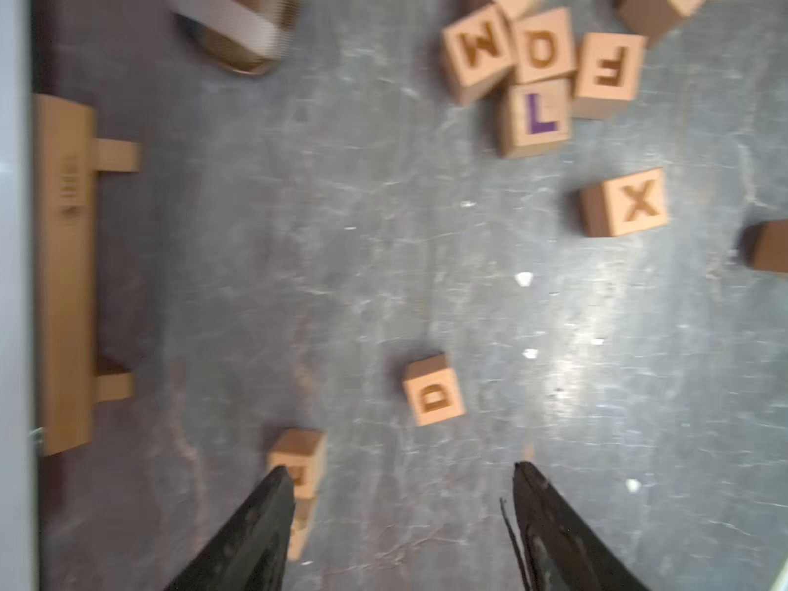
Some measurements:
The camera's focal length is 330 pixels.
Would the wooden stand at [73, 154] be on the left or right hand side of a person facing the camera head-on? right
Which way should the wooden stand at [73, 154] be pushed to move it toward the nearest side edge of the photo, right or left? left
